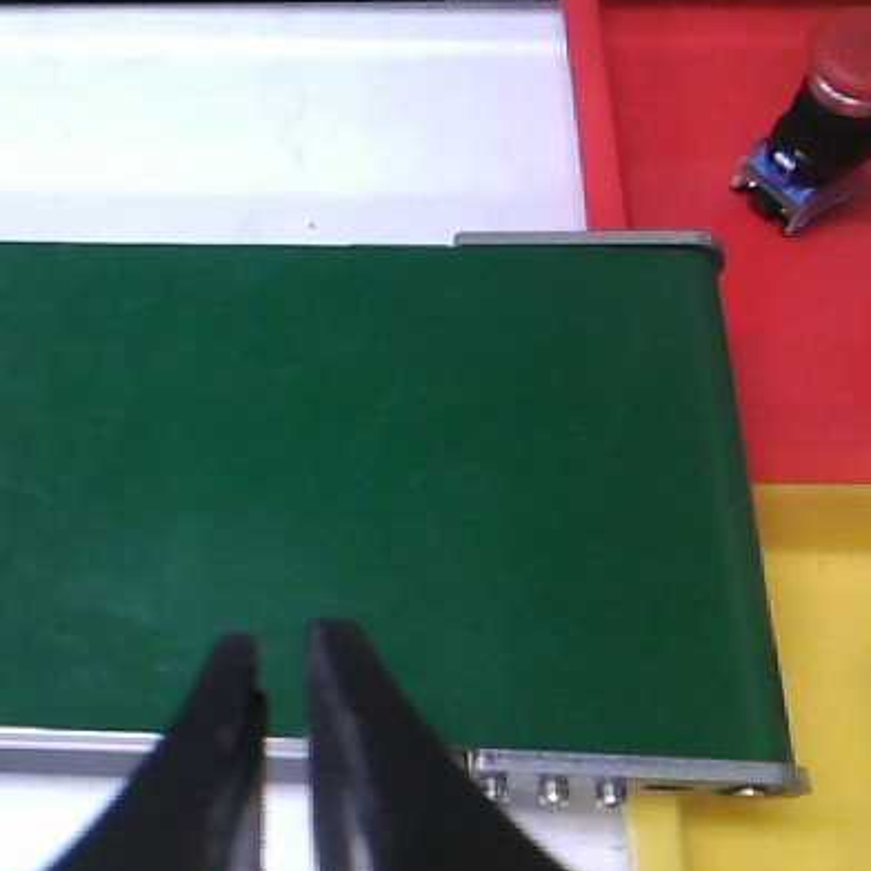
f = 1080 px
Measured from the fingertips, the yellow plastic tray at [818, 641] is 266 millimetres away.
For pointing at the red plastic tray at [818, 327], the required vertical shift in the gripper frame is down.
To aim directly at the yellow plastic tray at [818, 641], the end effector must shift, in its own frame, down.
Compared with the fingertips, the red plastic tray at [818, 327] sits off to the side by 184 millimetres to the right.
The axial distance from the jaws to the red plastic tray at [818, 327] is 261 millimetres.
